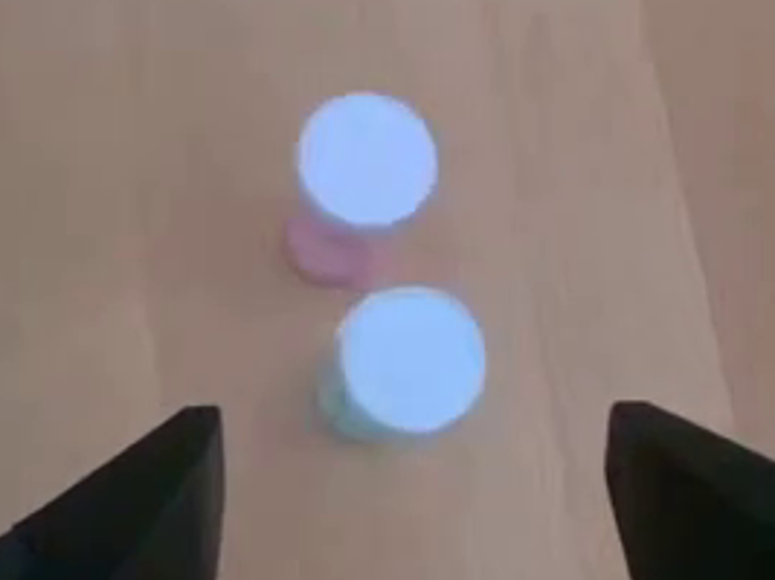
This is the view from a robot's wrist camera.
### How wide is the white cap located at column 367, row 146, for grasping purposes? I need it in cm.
Approx. 2.6 centimeters.

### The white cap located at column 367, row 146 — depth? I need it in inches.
Approx. 6.8 inches.

